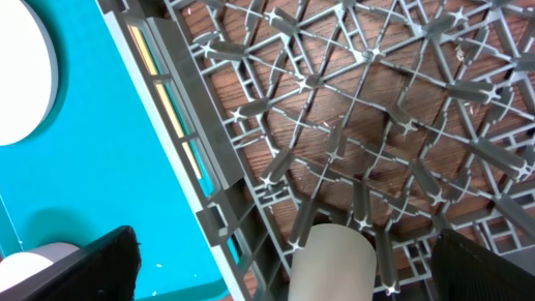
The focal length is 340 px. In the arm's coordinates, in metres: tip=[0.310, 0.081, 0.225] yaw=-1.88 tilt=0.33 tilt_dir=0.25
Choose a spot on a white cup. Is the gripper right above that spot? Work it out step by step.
White cup: pixel (333, 264)
Where the gripper would land: (327, 123)
Offset right in the image ≈ 0.011 m
Offset up in the image ≈ -0.103 m
Image right, in the arm's axes = (cos(yaw), sin(yaw)) = (cos(-1.88), sin(-1.88)) = (-0.304, -0.953)
Image up, in the arm's axes = (-sin(yaw), cos(yaw)) = (0.953, -0.304)
Move = offset right · image right + offset up · image up = 0.011 · (-0.304, -0.953) + (-0.103) · (0.953, -0.304) = (-0.102, 0.021) m
New position = tip + move = (0.310, 0.081) + (-0.102, 0.021) = (0.208, 0.102) m
Distance to move = √((-0.102)² + 0.021²) = 0.104 m
Lined up (within 0.02 m)? 0.104 ≥ 0.02, so no
